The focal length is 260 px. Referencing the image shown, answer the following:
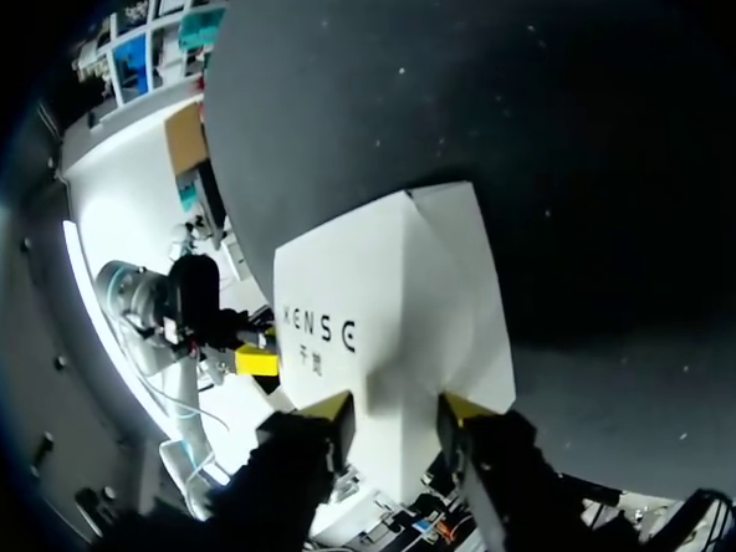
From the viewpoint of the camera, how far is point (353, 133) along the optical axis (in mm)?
152

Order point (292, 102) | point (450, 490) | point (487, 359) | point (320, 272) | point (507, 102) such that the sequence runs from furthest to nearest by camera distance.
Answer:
point (450, 490)
point (292, 102)
point (320, 272)
point (487, 359)
point (507, 102)

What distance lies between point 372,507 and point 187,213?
551.2cm

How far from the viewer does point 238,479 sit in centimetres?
4.7

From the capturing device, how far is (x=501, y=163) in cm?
9.2

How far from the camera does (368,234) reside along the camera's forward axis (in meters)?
0.111

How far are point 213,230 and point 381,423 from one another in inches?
61.27

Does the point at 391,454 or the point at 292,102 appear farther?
the point at 292,102

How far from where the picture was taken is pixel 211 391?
256.2 centimetres

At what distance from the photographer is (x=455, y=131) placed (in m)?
0.101

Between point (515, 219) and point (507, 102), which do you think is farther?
point (515, 219)

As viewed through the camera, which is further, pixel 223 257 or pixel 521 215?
pixel 223 257

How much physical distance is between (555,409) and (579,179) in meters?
0.136

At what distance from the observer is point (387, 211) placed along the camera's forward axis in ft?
0.336

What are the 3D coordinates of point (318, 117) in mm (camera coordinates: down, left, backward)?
(-121, 40, -170)

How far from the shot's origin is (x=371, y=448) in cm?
10.9

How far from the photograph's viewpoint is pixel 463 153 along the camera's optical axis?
0.104 metres

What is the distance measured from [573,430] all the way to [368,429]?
0.446 feet

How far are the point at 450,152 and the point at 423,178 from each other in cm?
2.3

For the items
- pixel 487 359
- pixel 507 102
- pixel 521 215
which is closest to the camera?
pixel 507 102

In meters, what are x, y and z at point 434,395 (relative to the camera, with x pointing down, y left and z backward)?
(0.051, -0.028, -0.099)

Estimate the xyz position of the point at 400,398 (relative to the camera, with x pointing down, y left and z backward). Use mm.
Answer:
(48, -12, -94)

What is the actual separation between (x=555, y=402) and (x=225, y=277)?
128.43 inches
